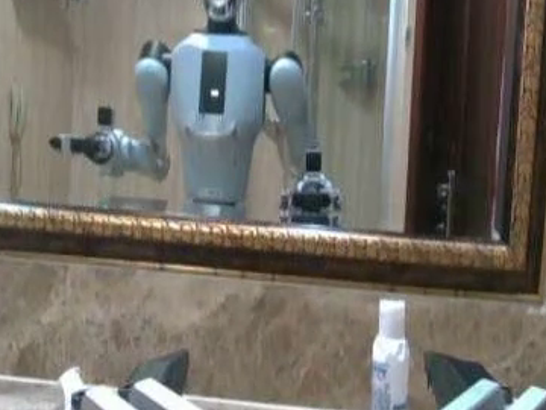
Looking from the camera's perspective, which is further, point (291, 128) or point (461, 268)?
point (291, 128)

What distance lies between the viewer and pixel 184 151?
1212 mm

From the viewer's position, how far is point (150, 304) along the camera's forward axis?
2.146ft

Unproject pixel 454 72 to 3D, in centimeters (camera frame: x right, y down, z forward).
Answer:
(46.4, -25.5, 125.6)

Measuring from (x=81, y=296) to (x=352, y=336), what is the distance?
361 mm

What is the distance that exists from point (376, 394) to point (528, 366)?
24.6cm

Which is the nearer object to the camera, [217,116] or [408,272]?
[408,272]

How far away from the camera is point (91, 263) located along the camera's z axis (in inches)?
25.90

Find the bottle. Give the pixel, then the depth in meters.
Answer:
(390, 354), 0.503 meters

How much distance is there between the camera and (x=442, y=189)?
1281mm

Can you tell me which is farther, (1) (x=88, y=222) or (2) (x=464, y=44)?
(2) (x=464, y=44)

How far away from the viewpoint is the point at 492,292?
62.6cm

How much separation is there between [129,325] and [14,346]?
0.16 m

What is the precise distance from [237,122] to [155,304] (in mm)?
598

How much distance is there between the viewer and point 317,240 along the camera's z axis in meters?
0.62

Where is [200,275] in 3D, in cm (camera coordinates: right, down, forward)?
(-9.4, 6.9, 64.8)

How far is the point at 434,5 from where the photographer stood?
1.27 meters

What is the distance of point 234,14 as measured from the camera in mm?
1201
